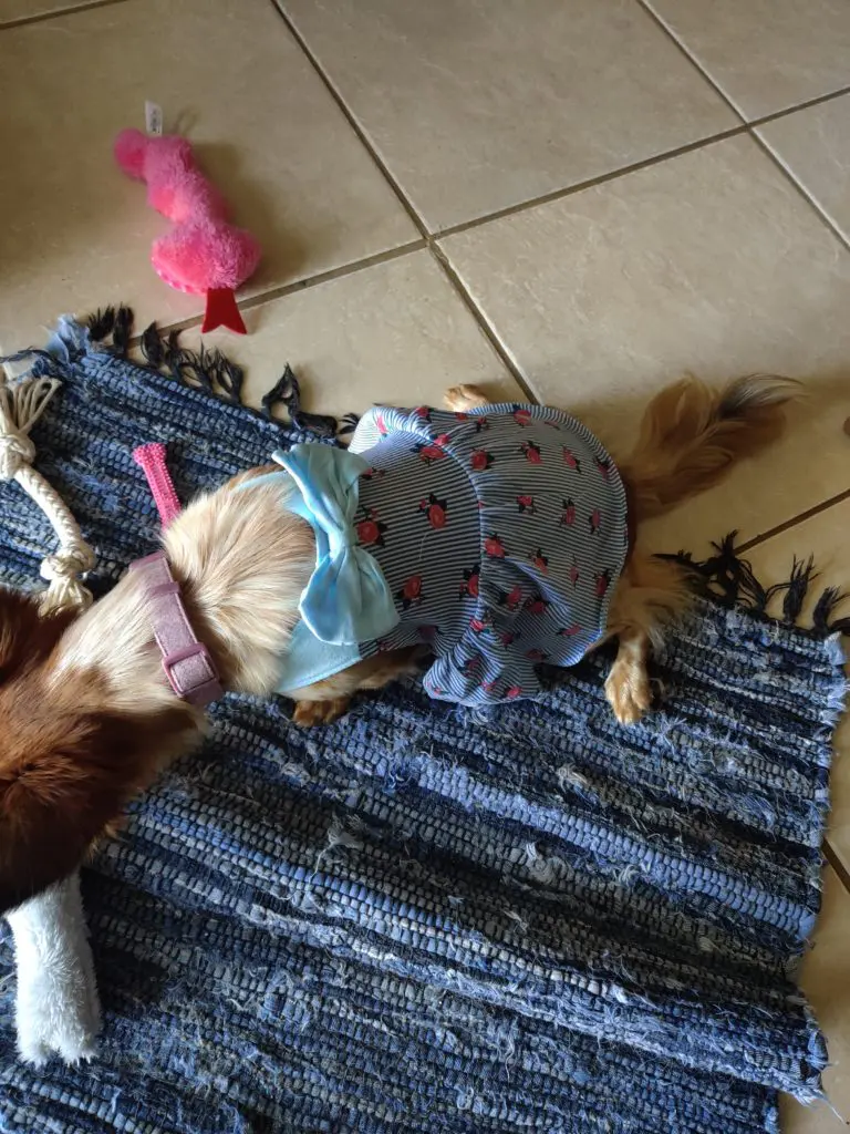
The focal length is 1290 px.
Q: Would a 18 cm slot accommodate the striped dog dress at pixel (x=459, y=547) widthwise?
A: No
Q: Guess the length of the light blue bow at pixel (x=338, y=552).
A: Roughly 14.4 cm.
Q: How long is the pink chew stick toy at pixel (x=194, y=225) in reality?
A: Around 24.2 cm, longest side.
